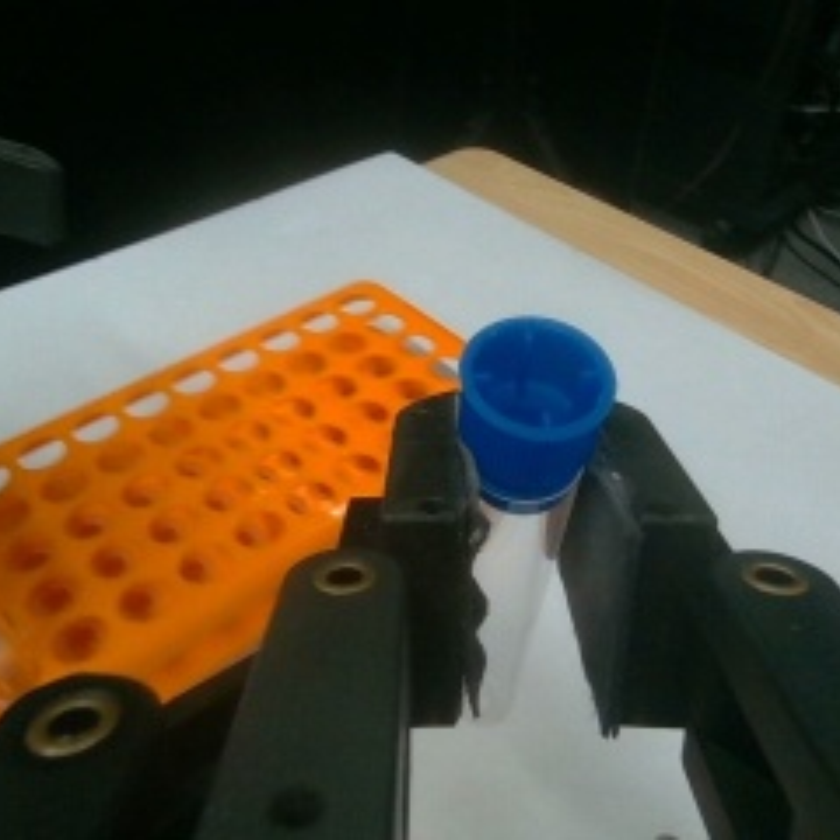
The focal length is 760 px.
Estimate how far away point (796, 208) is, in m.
1.710
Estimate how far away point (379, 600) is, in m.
0.062
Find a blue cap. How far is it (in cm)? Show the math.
Pixel: (537, 369)
Opposite edges: (537, 320), (537, 509)
Apparent span = 509 - 320 = 189 px
True span ~ 1.9 cm
Distance from the camera = focal length * true span / apparent span = 760 * 1.9 / 189 = 7.6 cm
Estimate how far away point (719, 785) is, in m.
0.065
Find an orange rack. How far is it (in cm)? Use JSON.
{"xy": [134, 516], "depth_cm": 27.8}
